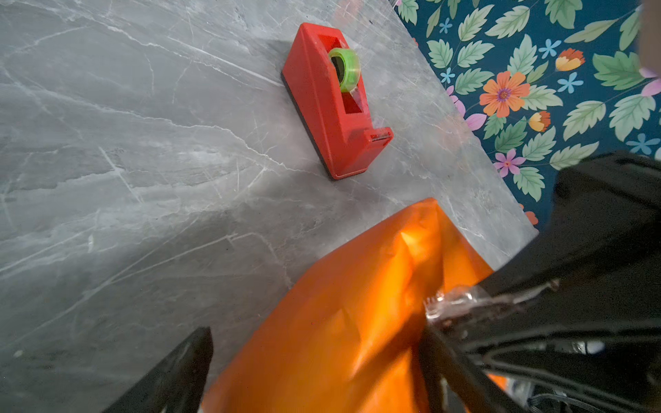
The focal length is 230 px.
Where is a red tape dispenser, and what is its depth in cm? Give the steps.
Pixel: (322, 78)
Endpoints: (299, 113), (362, 83)
Size in the image = √((362 - 299)² + (113 - 83)²) = 70 px
Actual size ≈ 7.8 cm
Distance = focal length · actual size / size in the image = 230 · 7.8 / 70 = 25.6 cm
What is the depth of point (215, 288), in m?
0.176
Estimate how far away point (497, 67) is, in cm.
52.2
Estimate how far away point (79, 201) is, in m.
0.159
